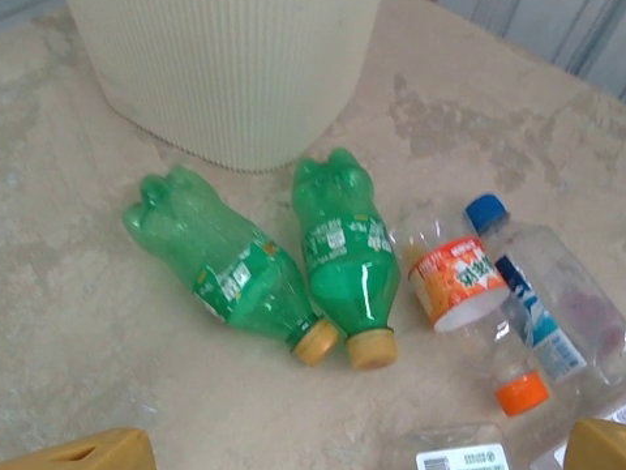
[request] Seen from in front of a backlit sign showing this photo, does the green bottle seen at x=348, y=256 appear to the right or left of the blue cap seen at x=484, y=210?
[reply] left
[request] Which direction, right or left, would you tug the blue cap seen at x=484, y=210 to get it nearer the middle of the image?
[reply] left
